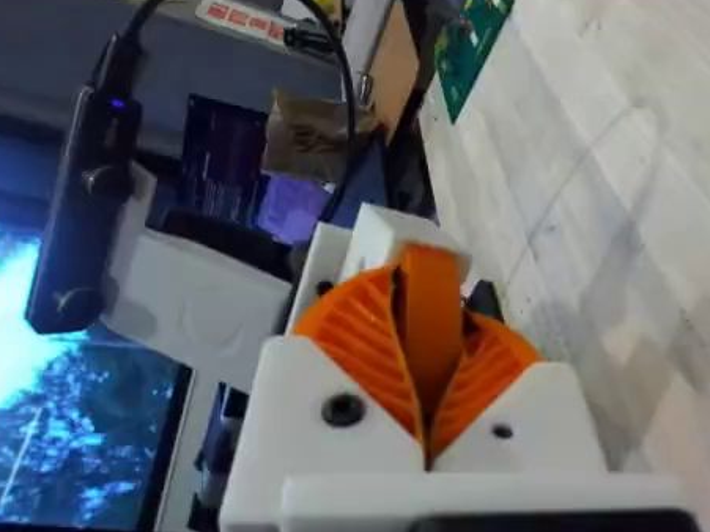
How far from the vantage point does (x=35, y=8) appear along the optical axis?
270.3cm

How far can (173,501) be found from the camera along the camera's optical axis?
2.45 meters

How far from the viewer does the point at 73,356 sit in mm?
3013

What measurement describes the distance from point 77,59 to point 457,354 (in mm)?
3010

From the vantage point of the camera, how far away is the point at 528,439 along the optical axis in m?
0.13

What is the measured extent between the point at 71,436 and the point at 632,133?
310.8 cm

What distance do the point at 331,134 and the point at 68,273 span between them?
3.909 ft

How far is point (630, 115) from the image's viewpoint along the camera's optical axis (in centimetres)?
36.0

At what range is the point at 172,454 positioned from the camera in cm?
255.6

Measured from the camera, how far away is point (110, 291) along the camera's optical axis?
302 millimetres

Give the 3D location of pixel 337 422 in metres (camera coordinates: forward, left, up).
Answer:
(0.138, 0.004, -0.037)

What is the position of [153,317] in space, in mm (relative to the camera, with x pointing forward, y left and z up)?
(299, 99, -25)

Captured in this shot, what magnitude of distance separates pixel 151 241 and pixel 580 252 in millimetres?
268

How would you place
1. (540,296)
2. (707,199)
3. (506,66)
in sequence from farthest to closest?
(506,66) → (540,296) → (707,199)

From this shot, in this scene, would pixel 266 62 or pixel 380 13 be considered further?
pixel 266 62

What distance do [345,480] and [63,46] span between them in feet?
10.10

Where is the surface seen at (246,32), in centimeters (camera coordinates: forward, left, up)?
(314.3, 57.6, 125.6)

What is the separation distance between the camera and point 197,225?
343 mm

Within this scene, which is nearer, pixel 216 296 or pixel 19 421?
pixel 216 296

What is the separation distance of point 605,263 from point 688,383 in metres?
0.10

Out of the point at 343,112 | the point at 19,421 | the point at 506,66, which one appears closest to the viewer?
the point at 506,66

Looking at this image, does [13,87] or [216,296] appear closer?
[216,296]

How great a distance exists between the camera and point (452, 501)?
104mm
